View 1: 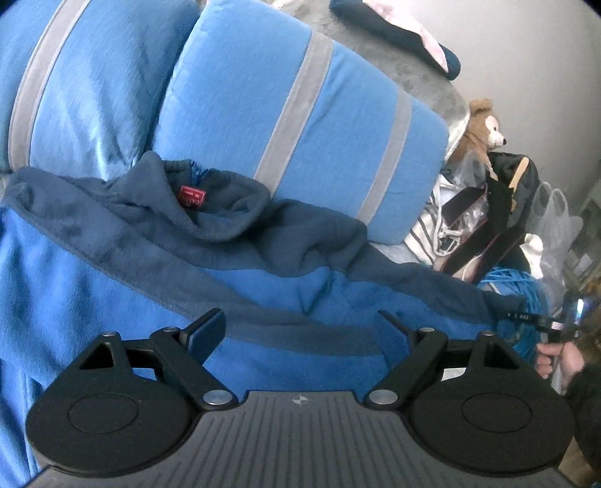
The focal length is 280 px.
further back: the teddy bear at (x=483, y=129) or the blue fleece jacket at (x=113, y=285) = teddy bear
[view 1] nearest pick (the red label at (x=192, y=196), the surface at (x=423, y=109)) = red label at (x=192, y=196)
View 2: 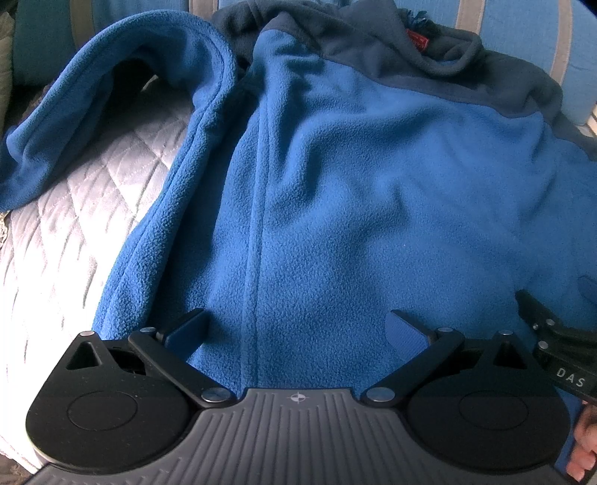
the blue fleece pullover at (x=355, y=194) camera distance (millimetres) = 169
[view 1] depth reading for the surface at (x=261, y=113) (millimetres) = 362
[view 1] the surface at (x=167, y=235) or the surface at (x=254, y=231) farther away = surface at (x=254, y=231)
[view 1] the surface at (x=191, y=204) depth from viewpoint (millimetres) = 339
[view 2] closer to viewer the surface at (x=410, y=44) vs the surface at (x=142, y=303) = surface at (x=142, y=303)
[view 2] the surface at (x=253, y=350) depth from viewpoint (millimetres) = 126
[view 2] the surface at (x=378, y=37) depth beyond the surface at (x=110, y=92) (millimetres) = 53
